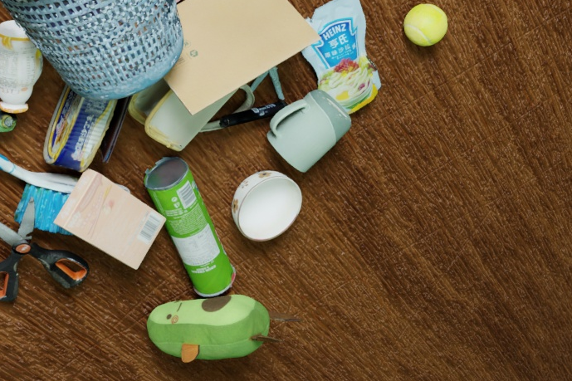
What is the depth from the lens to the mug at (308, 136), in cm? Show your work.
Opposite edges: (279, 154), (335, 99)
Actual span across the view: about 11.8 cm
Apparent span = sqrt((335 - 279)^2 + (154 - 99)^2) = 78 px
Focal length: about 760 px
Distance from the camera = focal length * actual span / apparent span = 760 * 11.8 / 78 = 115.0 cm
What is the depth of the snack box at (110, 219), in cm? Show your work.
Opposite edges: (69, 194), (153, 242)
Actual span across the view: about 13.0 cm
Apparent span = sqrt((153 - 69)^2 + (242 - 194)^2) = 97 px
Distance from the camera = focal length * actual span / apparent span = 760 * 13.0 / 97 = 101.9 cm
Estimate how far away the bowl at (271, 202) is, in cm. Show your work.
Opposite edges: (231, 206), (301, 206)
Actual span across the view: about 11.0 cm
Apparent span = 301 - 231 = 70 px
Distance from the camera = focal length * actual span / apparent span = 760 * 11.0 / 70 = 119.4 cm
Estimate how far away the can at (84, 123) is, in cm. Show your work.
Opposite edges: (87, 99), (64, 168)
Actual span across the view: about 9.4 cm
Apparent span = sqrt((87 - 64)^2 + (168 - 99)^2) = 73 px
Distance from the camera = focal length * actual span / apparent span = 760 * 9.4 / 73 = 97.9 cm
